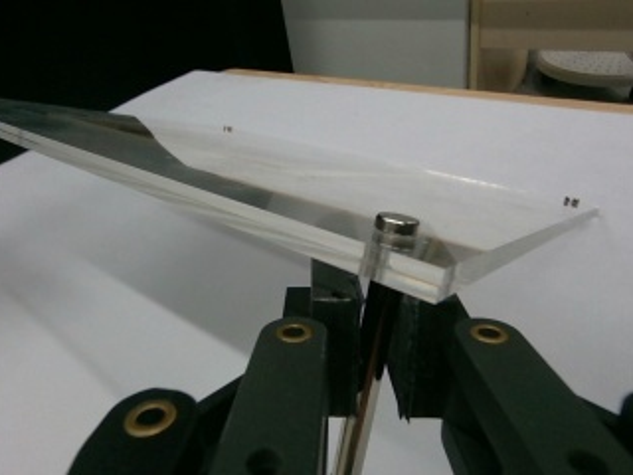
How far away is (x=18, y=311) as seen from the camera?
0.899 ft

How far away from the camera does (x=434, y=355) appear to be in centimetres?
7.6

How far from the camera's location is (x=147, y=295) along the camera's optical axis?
0.265 m

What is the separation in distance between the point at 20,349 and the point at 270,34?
1346 millimetres

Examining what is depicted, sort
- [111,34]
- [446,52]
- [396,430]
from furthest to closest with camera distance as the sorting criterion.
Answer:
[446,52] > [111,34] > [396,430]

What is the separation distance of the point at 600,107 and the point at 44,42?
1037 millimetres

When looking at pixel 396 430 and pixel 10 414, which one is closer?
pixel 396 430

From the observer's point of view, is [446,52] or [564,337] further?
[446,52]

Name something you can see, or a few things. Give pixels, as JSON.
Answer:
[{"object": "standoff pin", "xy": [396, 226]}]

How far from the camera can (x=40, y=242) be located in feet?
1.104

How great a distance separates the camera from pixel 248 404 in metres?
0.054

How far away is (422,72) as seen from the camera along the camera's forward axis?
1.409 metres

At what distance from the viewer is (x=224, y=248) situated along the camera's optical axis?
0.288 metres

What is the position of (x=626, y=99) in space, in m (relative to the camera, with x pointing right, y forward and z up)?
(1.103, 1.490, 0.490)

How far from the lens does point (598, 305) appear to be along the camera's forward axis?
7.84 inches

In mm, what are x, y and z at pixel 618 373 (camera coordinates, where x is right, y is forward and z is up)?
(124, 172, -56)

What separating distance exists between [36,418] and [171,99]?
1.431 ft

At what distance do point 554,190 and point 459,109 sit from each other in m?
0.142
